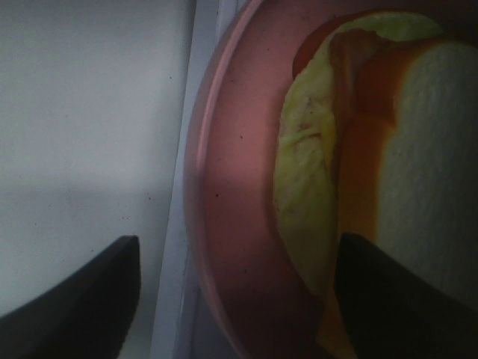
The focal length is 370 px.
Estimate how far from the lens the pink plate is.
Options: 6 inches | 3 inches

6 inches

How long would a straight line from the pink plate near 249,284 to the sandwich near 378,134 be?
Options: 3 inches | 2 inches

3 inches

